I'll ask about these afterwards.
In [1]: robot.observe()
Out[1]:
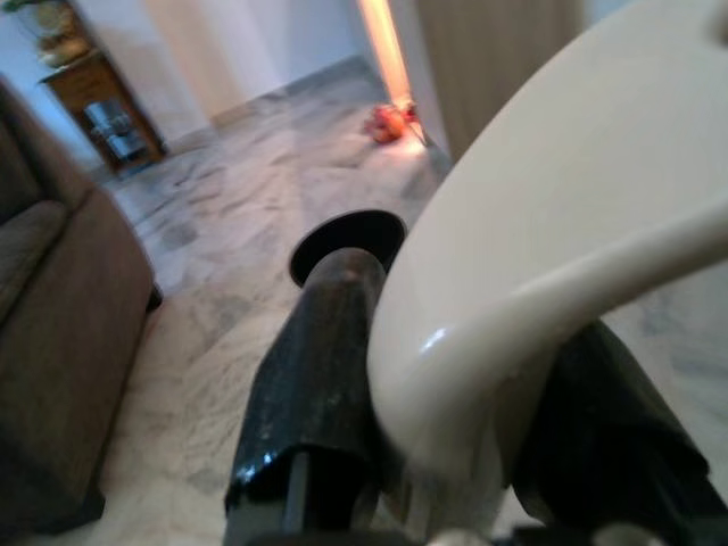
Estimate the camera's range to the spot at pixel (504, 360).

64 millimeters

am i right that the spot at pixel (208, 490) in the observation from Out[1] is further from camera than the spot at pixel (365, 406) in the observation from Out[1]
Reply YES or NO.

YES

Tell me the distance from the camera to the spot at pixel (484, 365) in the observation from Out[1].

64 millimeters

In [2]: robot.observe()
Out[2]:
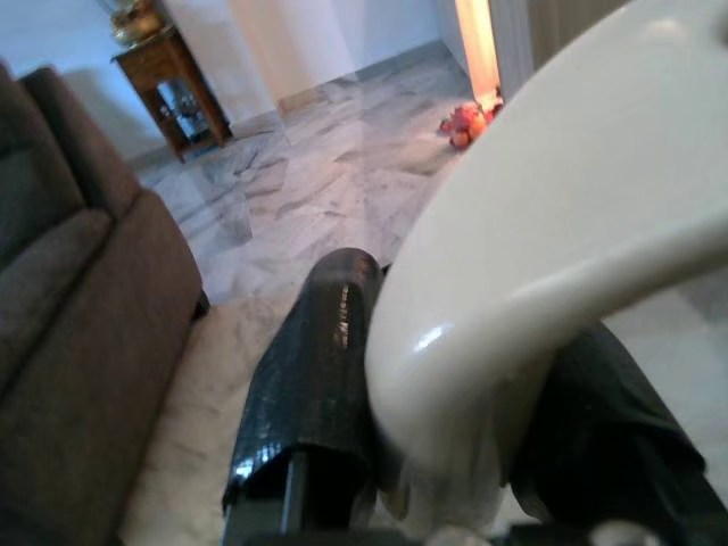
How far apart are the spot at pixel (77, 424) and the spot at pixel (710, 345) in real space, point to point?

1210 millimeters

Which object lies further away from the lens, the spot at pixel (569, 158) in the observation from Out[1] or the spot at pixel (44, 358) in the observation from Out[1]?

the spot at pixel (44, 358) in the observation from Out[1]

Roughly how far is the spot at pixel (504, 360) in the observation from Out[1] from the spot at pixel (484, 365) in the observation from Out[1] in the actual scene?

3 millimeters

